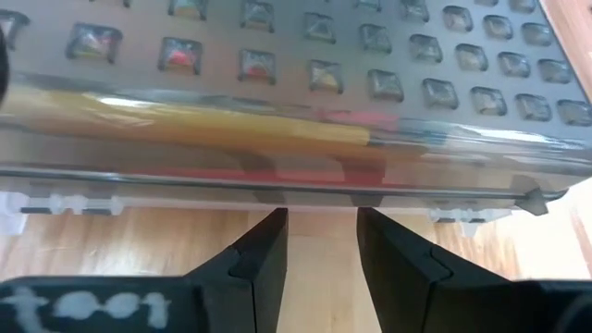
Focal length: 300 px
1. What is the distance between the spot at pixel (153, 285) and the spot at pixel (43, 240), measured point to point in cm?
around 10 cm
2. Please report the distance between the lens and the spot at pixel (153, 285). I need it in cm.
around 4 cm
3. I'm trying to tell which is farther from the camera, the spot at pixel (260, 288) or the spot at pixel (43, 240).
the spot at pixel (43, 240)
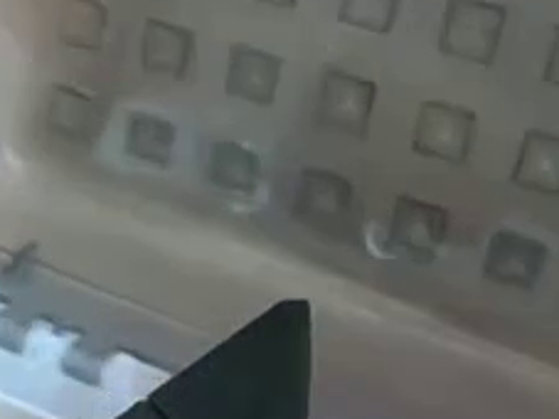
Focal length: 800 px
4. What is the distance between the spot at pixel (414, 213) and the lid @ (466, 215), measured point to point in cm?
around 1 cm
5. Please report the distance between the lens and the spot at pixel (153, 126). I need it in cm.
around 15 cm
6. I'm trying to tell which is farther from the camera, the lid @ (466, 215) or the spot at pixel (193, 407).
the lid @ (466, 215)
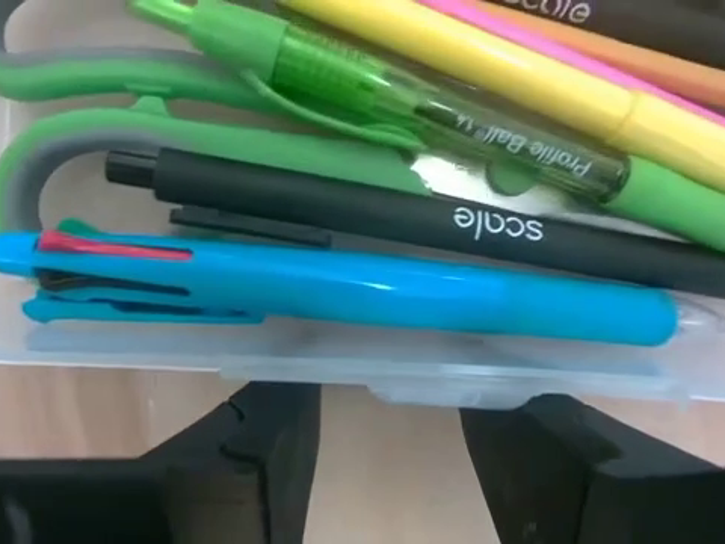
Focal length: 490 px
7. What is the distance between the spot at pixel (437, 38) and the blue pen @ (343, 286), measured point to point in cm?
around 4 cm
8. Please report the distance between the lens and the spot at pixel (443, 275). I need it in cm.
around 8 cm
